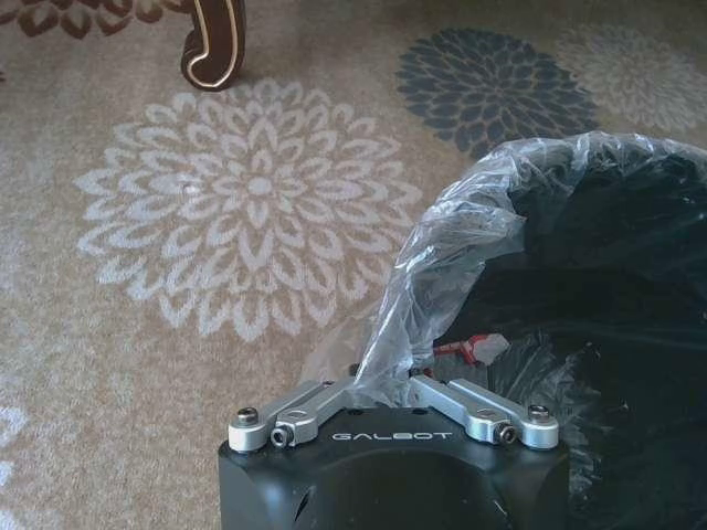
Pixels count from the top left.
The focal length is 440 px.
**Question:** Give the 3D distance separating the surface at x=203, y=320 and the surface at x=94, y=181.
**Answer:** Around 251 millimeters, point to point.

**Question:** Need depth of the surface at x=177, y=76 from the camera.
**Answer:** 683 millimeters or so.

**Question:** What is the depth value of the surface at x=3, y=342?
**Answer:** Its depth is about 453 millimeters.

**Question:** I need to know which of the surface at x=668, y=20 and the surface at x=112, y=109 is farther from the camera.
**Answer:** The surface at x=668, y=20 lies farther out.

